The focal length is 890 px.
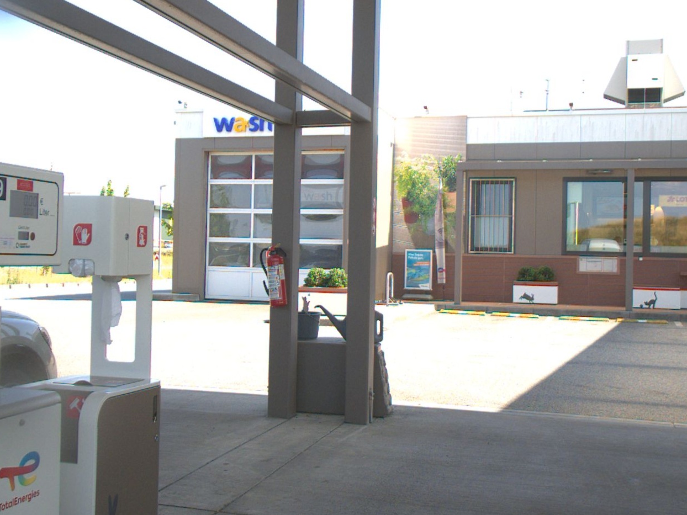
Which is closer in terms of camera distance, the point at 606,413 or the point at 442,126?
the point at 606,413

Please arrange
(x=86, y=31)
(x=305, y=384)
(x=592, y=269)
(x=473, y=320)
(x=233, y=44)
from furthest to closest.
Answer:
1. (x=592, y=269)
2. (x=473, y=320)
3. (x=305, y=384)
4. (x=233, y=44)
5. (x=86, y=31)

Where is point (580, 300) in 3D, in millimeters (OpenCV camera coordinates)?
(5555, 955, 20996)

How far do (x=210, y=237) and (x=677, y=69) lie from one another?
1258cm

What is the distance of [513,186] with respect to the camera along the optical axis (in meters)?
21.5

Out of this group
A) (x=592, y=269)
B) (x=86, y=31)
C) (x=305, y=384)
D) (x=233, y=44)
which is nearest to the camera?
(x=86, y=31)

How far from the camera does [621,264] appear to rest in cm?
2075

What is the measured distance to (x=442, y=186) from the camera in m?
21.7

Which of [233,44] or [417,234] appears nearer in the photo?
[233,44]

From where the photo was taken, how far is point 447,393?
30.2 feet

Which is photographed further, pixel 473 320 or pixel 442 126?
pixel 442 126

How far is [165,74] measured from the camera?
569 centimetres

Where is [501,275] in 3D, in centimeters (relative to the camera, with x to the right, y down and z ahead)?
(380, 40, 2152)

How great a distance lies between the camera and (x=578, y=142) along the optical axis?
21.1m

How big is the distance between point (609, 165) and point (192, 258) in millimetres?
10007

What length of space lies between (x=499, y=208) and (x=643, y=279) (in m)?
4.88

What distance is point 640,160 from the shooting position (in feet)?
62.4

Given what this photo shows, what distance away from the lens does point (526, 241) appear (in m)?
21.4

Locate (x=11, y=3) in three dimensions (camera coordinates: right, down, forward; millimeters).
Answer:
(-1528, -1114, 4054)

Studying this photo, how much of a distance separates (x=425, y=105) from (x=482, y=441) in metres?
15.6

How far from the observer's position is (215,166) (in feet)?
78.8

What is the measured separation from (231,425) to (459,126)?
15668 mm

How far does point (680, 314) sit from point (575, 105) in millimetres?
5295
